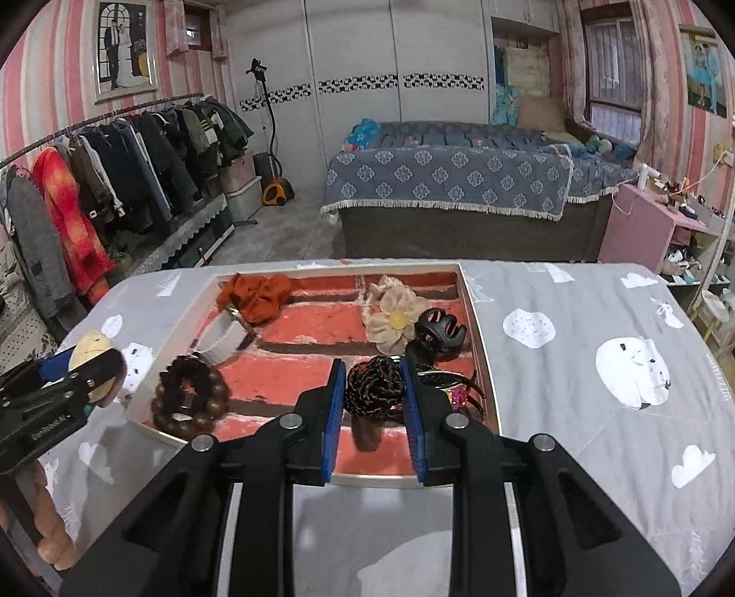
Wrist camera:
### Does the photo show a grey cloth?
Yes

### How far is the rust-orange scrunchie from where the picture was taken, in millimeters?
329

